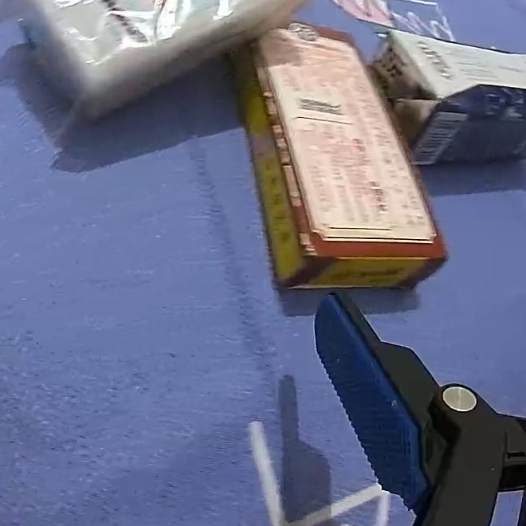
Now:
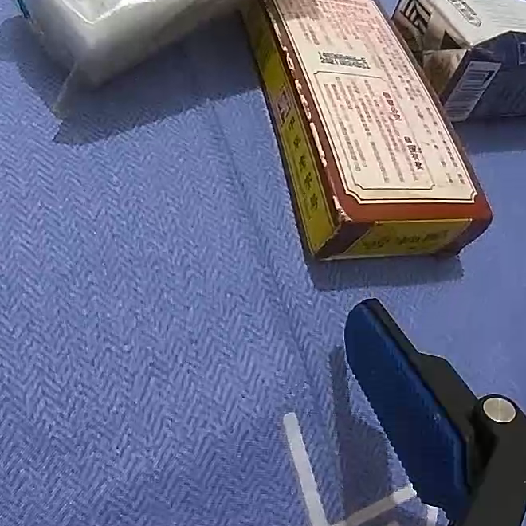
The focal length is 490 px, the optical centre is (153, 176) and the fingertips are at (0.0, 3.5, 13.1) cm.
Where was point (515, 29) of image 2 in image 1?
[484, 82]
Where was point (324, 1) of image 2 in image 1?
[307, 47]
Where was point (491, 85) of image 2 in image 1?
[457, 134]
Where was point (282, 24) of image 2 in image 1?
[266, 69]
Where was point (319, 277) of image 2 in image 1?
[286, 303]
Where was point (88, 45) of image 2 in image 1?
[90, 84]
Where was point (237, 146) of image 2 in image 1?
[219, 180]
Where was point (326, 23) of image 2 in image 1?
[306, 70]
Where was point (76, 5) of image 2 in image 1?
[82, 45]
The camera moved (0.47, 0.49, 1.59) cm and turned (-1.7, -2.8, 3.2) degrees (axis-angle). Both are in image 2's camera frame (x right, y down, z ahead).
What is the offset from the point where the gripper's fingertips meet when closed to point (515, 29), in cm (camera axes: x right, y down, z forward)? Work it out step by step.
Match in image 1: (484, 82)
Lens distortion: too large to triangulate
Estimated depth ≈ 15.2 cm
Right of the camera ≈ 14.7 cm
Down from the camera ≈ -5.9 cm
Offset = (right, down, depth) - fingertips = (14.7, -5.9, 15.2) - (0.0, 3.5, 13.1) = (14.7, -9.4, 2.1) cm
Between the fingers? no
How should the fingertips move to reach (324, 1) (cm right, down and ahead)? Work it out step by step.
Match in image 1: (307, 47)
Lens distortion: too large to triangulate
Estimated depth ≈ 17.9 cm
Right of the camera ≈ 6.9 cm
Down from the camera ≈ -7.0 cm
Offset = (right, down, depth) - fingertips = (6.9, -7.0, 17.9) - (0.0, 3.5, 13.1) = (6.9, -10.5, 4.8) cm
Between the fingers? no
